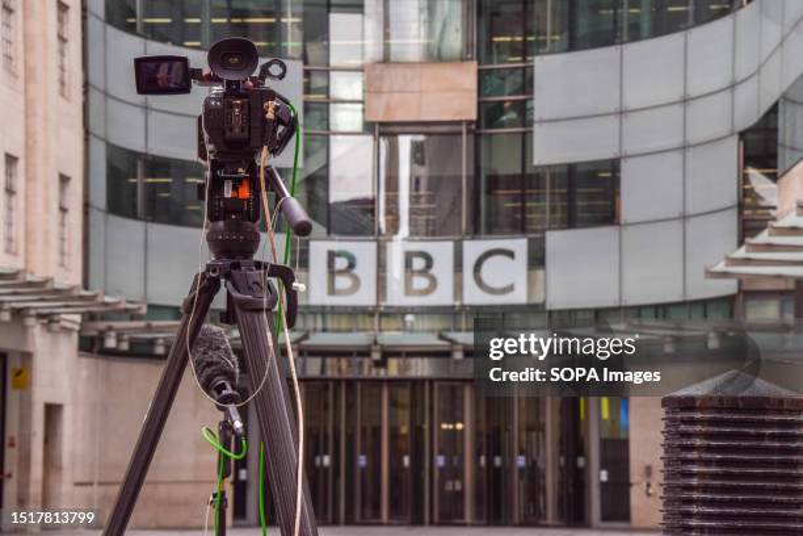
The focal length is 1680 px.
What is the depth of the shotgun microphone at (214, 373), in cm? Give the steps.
Edge pixels: (207, 323), (236, 435)
True size across the line of sight: about 37.2 cm
Size in pixels = sqrt((236 - 207)^2 + (435 - 323)^2) = 116 px
Distance from the camera = focal length * true size / size in pixels = 1680 * 37.2 / 116 = 538.8 cm
